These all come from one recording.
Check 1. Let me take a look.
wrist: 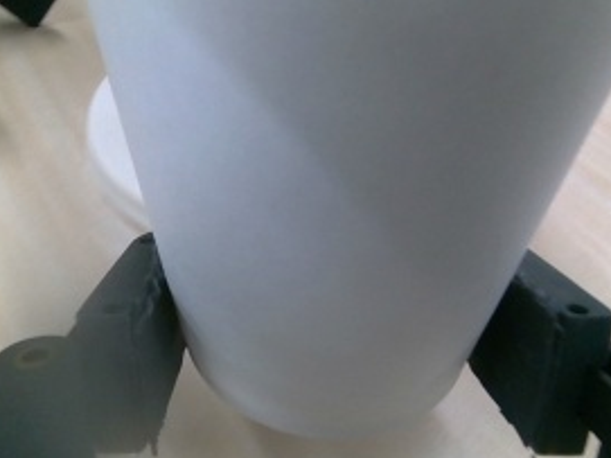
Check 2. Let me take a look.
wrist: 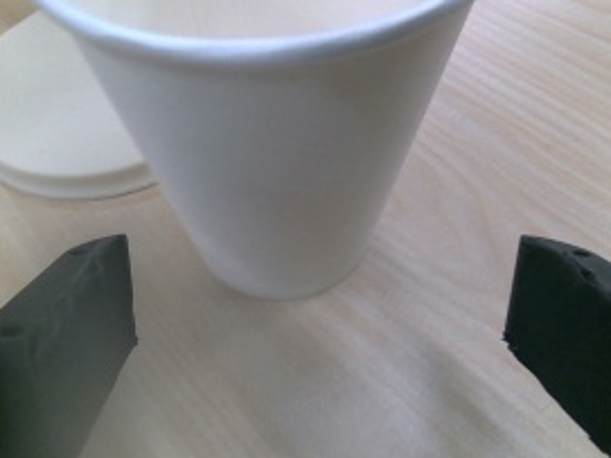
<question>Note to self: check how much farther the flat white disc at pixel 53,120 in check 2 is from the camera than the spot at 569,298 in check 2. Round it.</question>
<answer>Estimated 0.08 meters.</answer>
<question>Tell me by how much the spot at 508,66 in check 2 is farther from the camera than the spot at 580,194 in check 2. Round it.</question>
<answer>Around 0.03 meters, I think.</answer>
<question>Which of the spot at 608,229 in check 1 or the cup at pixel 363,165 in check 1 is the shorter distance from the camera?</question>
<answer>Looks like the cup at pixel 363,165 in check 1.</answer>
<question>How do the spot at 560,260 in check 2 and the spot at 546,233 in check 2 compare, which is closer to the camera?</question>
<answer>The spot at 560,260 in check 2 sits closer.</answer>
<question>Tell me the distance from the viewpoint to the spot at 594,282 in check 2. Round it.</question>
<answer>0.08 meters or so.</answer>
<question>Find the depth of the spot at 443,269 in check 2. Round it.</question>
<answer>Roughly 0.14 meters from the viewpoint.</answer>
